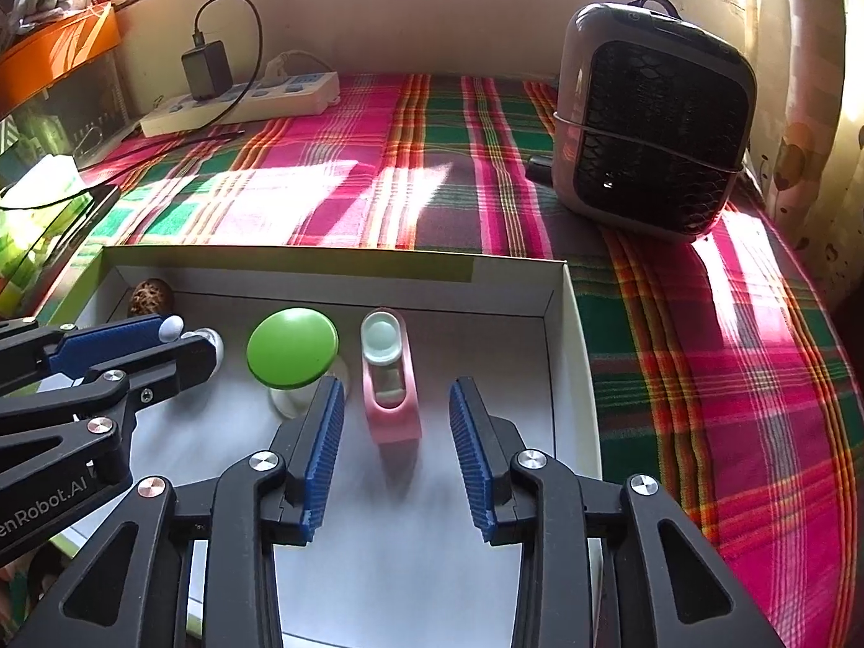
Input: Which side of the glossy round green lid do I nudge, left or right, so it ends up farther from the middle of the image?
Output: right
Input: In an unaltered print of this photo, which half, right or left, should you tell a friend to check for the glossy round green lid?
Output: left
